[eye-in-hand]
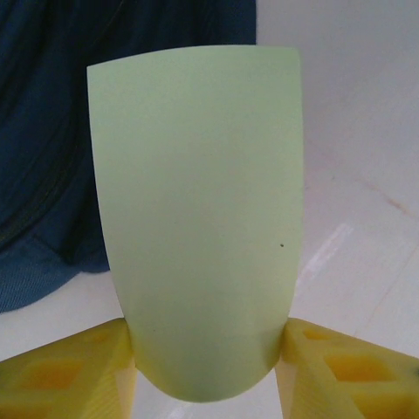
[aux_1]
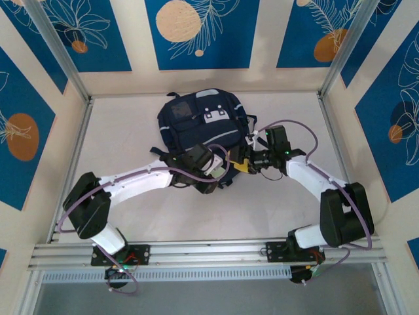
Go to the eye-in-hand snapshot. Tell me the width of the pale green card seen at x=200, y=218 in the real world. About 47 mm
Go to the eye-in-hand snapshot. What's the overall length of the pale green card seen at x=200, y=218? About 83 mm
